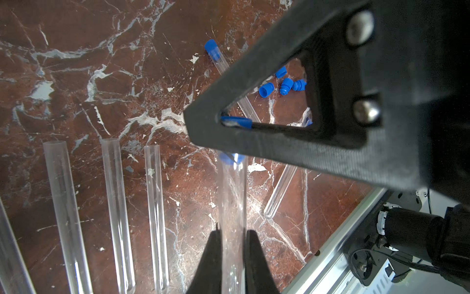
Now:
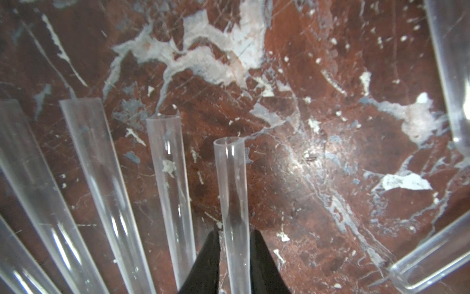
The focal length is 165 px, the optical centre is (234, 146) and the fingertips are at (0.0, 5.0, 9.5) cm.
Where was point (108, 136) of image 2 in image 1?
[119, 158]
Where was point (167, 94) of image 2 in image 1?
[152, 137]
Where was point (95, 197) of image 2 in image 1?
[108, 198]
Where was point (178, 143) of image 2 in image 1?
[157, 159]
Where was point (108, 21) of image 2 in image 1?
[127, 109]
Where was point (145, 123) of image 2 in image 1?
[140, 150]
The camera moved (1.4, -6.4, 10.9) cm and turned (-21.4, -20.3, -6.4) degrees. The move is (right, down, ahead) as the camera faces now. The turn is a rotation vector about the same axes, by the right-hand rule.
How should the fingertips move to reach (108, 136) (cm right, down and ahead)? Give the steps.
Match in image 1: (119, 158)
Lens distortion: small
Corrected for the turn = (119, 158) rotated by (21.4, 20.3, 6.4) degrees = (191, 89)
Disparity in x = 191 − 108 = 83 px
Pixels from centre = 191 − 234 = -43 px
Depth = (focal length × move right − pixels from centre × move ahead) ÷ disparity = (165 × 1.4 − (-43) × 10.9) ÷ 83 = (231 − (-468.7)) ÷ 83 = 699.7 ÷ 83 = 8.4 cm
Right of the camera = (x − centre x) × depth ÷ focal length = (108 − 234) × 8.4 ÷ 165 = -6.4 cm
Down from the camera = (y − centre y) × depth ÷ focal length = (136 − 146) × 8.4 ÷ 165 = -0.5 cm
From the fingertips = (right, down, depth) − fingertips = (-6.4, -0.5, 8.4) − (0.0, 5.0, 9.5) = (-6.4, -5.5, -1.1) cm
Between the fingers? no
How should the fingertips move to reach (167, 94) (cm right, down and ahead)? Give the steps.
Match in image 1: (152, 137)
Lens distortion: small
Corrected for the turn = (152, 137) rotated by (21.4, 20.3, 6.4) degrees = (217, 69)
Disparity in x = 217 − 167 = 50 px
Pixels from centre = 217 − 234 = -17 px
Depth = (focal length × move right − pixels from centre × move ahead) ÷ disparity = (165 × 1.4 − (-17) × 10.9) ÷ 50 = (231 − (-185.3)) ÷ 50 = 416.3 ÷ 50 = 8.3 cm
Right of the camera ≈ -3.4 cm
Down from the camera ≈ -2.4 cm
From the fingertips = (right, down, depth) − fingertips = (-3.4, -2.4, 8.3) − (0.0, 5.0, 9.5) = (-3.4, -7.4, -1.2) cm
Between the fingers? no
